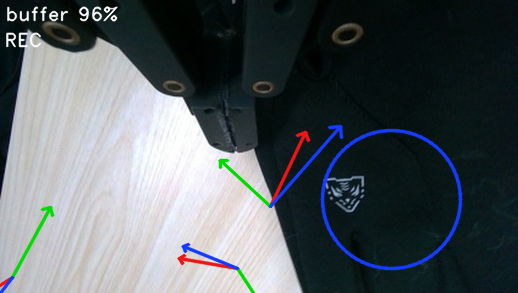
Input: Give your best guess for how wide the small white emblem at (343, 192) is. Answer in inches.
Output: Around 0.5 inches
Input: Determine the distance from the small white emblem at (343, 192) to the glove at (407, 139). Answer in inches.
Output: Around 1.2 inches
